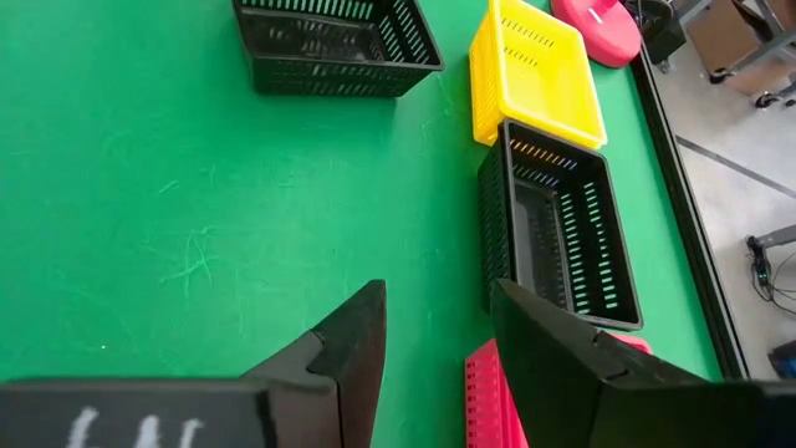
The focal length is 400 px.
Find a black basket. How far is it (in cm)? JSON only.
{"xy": [551, 229], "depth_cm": 35.9}
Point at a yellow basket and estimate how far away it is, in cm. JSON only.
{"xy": [531, 81], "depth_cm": 43.0}
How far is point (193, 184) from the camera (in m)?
0.25
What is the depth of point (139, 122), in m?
0.25
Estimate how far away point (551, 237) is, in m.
0.35
